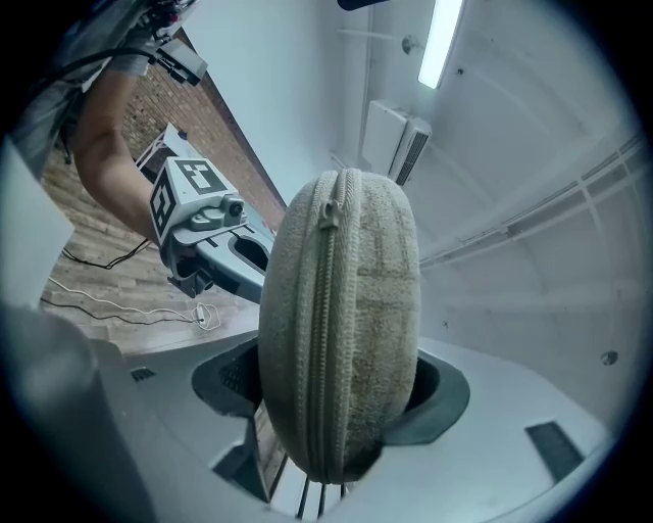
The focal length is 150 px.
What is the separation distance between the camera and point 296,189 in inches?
143.23

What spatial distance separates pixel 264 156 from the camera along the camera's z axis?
2.478 meters

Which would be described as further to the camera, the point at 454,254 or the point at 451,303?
the point at 451,303

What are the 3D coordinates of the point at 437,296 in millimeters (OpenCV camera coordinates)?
(3241, 1175, 3816)

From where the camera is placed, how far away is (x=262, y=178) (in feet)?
9.476

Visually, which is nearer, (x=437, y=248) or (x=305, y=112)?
(x=305, y=112)

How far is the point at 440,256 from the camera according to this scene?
2.737m

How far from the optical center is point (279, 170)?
2.898 metres

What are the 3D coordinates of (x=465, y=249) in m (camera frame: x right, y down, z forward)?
(2.393, -0.109, 2.088)

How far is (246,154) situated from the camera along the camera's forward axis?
2.243 metres

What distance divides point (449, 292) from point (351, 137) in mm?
4254

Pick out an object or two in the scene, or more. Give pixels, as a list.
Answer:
- pouch (341, 326)

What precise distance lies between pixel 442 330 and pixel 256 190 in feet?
20.106

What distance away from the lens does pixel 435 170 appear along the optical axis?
6.023 ft

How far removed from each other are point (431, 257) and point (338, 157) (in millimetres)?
2950

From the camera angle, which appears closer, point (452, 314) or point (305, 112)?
point (305, 112)

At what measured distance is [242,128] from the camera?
1798 millimetres

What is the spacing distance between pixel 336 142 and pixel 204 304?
11.900 feet
